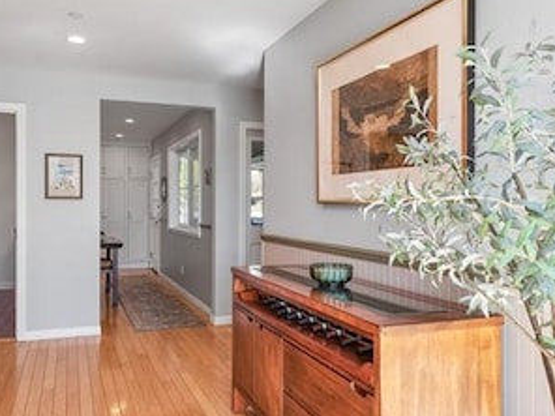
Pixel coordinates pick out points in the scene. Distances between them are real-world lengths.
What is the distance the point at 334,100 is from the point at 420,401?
1.80 m

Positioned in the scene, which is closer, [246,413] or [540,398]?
[540,398]

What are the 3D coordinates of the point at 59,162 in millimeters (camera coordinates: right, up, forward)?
(-2116, 444, 4363)

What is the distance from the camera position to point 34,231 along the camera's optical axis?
429cm

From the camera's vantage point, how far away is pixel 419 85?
2175 millimetres

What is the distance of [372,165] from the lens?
250cm

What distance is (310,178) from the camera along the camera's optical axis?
3215mm

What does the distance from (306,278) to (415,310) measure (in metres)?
0.81

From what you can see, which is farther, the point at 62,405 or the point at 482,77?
the point at 62,405

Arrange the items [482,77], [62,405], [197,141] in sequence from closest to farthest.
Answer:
[482,77]
[62,405]
[197,141]

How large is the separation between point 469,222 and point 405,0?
60.5 inches

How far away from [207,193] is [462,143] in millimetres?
3836

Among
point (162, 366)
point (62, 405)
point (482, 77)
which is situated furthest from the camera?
point (162, 366)

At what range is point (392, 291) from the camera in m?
2.25

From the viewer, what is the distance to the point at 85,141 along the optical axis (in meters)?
4.45

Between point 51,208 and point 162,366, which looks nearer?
point 162,366

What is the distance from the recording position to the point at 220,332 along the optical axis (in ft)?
15.4

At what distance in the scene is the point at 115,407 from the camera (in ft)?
9.47

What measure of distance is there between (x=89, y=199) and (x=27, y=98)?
3.62 feet

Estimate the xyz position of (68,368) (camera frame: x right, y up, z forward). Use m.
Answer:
(-1.63, -1.24, 3.54)

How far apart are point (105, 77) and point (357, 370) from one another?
3.93 metres

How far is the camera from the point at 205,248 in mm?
5512

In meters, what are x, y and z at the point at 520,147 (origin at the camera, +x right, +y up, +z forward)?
(0.54, 0.14, 1.13)
